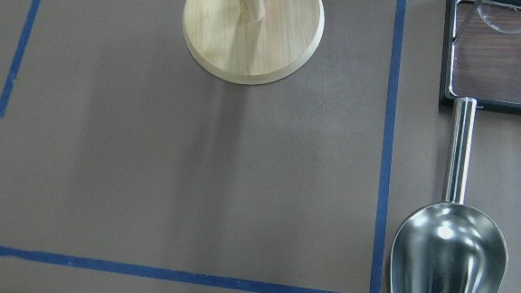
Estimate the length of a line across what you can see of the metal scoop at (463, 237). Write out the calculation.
Real size ≈ 8.6 cm
Edges: (405, 221), (506, 249)
Size in pixels = sqrt((506 - 405)^2 + (249 - 221)^2) = 105 px
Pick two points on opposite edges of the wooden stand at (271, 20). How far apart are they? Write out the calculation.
Real size ≈ 14.9 cm
Edges: (183, 20), (324, 20)
Size in pixels = 324 - 183 = 141 px
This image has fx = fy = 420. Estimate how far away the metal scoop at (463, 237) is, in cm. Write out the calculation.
Depth = focal length * real size / size in pixels = 420 * 8.6 / 105 = 34.4 cm
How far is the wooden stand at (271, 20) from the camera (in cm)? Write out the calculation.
Depth = focal length * real size / size in pixels = 420 * 14.9 / 141 = 44.4 cm
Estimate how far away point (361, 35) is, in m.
0.448
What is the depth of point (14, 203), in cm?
41.2
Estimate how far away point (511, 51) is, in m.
0.435
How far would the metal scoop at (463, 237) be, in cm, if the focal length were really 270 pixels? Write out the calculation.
Depth = focal length * real size / size in pixels = 270 * 8.6 / 105 = 22.1 cm
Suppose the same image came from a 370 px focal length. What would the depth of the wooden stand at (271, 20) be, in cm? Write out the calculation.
Depth = focal length * real size / size in pixels = 370 * 14.9 / 141 = 39.1 cm
